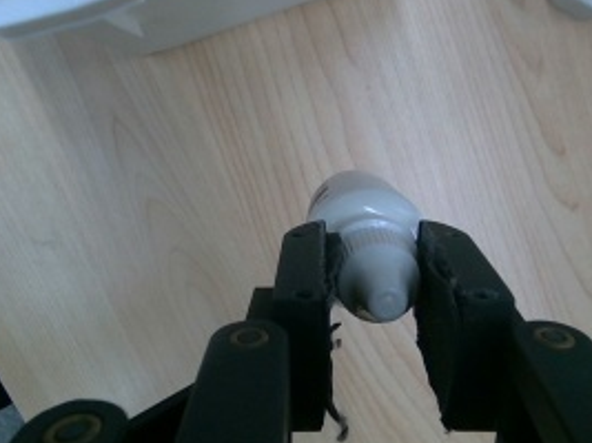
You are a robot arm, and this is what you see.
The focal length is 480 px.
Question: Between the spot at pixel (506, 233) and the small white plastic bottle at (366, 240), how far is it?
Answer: 7.8 inches

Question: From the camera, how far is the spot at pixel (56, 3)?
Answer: 5.2 inches

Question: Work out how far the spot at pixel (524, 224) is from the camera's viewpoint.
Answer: 10.6 inches

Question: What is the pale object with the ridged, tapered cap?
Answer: It is a small plastic bottle, similar to a dropper bottle.

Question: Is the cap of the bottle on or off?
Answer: The cap is on the bottle.

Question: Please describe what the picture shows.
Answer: The picture shows a black two-fingered gripper positioned around the cap of a small, pale plastic bottle above a light wood-grain surface, with part of a light grey object visible at the top left.

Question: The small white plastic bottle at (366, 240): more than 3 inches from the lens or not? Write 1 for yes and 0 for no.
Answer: 1

